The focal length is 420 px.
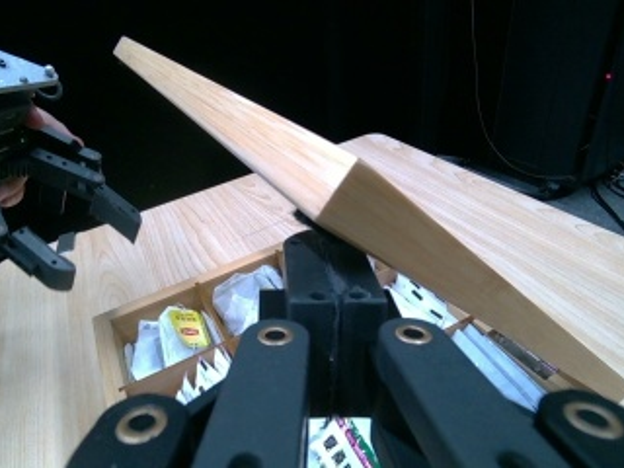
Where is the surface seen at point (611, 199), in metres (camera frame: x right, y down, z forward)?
(1.109, -0.127, 1.643)

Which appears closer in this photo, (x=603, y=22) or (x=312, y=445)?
(x=312, y=445)

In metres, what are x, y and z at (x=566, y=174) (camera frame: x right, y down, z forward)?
(0.936, -0.220, 1.623)

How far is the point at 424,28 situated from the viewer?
4.728 feet

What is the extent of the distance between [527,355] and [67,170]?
303 mm

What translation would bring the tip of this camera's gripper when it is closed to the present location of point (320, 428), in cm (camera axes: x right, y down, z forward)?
(0.3, 9.2, 10.7)

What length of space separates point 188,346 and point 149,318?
4.7cm

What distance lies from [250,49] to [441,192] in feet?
2.572

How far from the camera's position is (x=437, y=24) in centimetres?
147.9

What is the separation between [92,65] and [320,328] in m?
1.032

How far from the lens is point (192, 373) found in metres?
0.258

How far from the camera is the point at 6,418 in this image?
32.0 centimetres

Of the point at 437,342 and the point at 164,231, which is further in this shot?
the point at 164,231

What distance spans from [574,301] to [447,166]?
272 mm

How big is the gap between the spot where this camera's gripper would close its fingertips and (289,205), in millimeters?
439

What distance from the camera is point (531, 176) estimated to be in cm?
170.5

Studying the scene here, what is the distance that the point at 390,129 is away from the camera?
5.063 ft

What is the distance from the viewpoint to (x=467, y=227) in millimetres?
474

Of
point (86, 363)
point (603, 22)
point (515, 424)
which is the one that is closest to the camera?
point (515, 424)

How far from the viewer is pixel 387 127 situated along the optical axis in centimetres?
153.1

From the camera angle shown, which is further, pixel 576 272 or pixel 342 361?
pixel 576 272

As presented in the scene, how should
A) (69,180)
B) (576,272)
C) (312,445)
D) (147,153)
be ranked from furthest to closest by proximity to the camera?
(147,153) → (576,272) → (69,180) → (312,445)

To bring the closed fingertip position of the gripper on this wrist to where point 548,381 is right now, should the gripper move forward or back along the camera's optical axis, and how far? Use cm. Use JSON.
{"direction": "forward", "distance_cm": 11.4}

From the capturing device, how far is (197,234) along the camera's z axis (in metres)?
0.515

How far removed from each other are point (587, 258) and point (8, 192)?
0.490 meters

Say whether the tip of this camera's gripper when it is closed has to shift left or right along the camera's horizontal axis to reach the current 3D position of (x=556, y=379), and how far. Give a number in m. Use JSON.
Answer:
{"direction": "right", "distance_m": 0.126}

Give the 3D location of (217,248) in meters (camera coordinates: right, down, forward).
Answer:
(-0.111, 0.017, 0.487)
